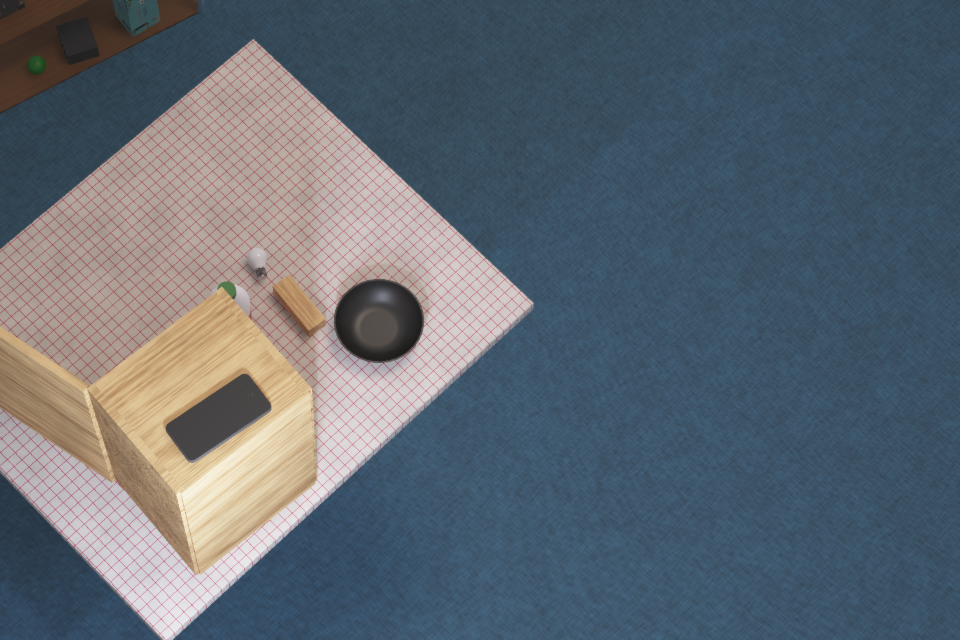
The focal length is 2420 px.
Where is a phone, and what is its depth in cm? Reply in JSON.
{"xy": [218, 418], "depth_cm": 344.9}
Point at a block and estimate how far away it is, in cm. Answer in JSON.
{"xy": [299, 305], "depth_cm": 395.4}
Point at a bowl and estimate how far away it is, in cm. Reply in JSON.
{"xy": [378, 320], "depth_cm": 397.9}
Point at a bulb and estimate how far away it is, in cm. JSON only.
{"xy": [258, 262], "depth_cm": 398.1}
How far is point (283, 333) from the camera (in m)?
3.968
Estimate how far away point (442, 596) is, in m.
4.741
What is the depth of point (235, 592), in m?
4.726
